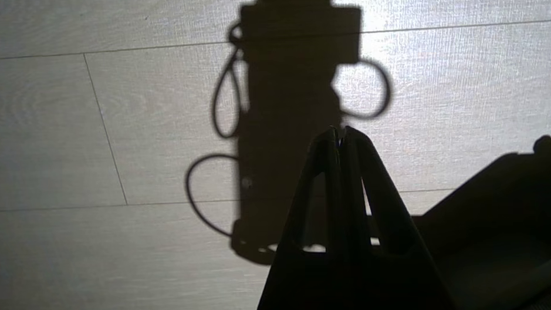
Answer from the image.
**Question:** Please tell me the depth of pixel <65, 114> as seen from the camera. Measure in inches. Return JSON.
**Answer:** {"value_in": 18.8}

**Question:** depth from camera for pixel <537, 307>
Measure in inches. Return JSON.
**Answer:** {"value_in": 11.1}

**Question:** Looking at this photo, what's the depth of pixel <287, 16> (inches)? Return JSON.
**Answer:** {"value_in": 16.1}

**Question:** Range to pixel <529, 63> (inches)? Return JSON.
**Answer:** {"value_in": 15.7}

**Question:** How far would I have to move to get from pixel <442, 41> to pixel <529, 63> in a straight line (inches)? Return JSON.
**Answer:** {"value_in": 4.0}

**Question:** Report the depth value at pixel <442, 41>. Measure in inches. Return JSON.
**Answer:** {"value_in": 15.8}

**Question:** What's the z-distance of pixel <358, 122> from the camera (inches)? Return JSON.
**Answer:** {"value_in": 17.5}

